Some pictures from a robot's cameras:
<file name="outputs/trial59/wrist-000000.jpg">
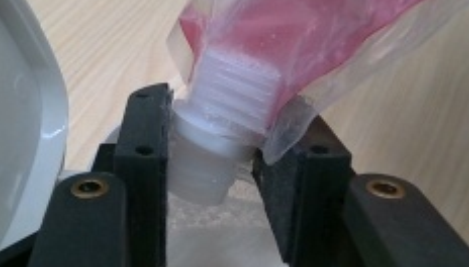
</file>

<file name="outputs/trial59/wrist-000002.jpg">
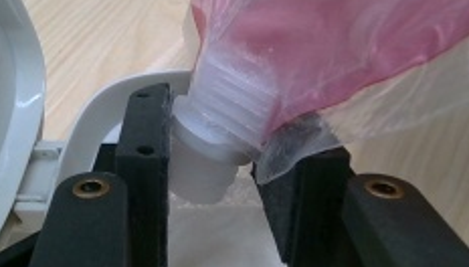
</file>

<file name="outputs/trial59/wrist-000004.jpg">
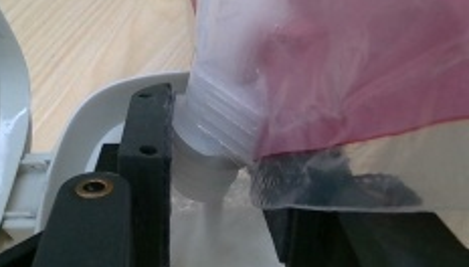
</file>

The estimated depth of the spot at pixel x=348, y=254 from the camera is 0.076 metres.
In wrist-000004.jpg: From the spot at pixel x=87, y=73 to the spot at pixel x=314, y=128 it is 0.222 metres.
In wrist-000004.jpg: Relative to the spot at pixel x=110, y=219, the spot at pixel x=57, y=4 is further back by 0.245 metres.
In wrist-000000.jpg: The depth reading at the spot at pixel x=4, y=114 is 0.120 metres.
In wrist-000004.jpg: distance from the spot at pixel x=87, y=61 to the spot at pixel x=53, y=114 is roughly 0.044 metres
